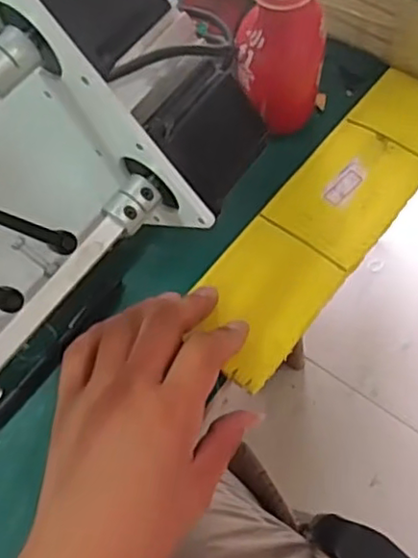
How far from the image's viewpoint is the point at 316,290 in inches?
16.74

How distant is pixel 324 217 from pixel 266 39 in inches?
4.73

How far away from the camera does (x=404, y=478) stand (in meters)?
1.089

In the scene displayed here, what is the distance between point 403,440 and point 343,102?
77.2cm

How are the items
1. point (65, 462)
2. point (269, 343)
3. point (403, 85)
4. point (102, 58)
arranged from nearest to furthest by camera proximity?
point (102, 58)
point (65, 462)
point (269, 343)
point (403, 85)

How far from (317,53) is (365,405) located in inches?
32.67

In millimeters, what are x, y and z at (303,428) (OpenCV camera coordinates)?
(174, 276, 1160)

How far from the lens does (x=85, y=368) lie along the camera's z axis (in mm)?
381

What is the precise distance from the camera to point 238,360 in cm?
40.8

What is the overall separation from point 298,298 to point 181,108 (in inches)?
6.38

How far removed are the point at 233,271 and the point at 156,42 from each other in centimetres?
15.6

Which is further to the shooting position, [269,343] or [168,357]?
[269,343]

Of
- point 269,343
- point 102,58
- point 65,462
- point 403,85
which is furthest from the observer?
point 403,85

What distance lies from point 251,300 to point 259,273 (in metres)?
0.020

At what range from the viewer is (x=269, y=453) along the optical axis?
45.85 inches

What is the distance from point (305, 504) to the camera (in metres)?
1.139

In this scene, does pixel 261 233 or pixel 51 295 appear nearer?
pixel 51 295

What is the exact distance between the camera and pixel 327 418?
1152mm

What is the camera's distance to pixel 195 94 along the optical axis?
0.318 m

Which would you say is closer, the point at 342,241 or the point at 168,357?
the point at 168,357

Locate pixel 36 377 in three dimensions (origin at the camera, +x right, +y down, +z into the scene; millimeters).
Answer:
(-109, 64, 420)

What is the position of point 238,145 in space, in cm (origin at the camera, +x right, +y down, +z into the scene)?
(1.6, -6.8, 33.5)

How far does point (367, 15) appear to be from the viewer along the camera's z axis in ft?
1.554
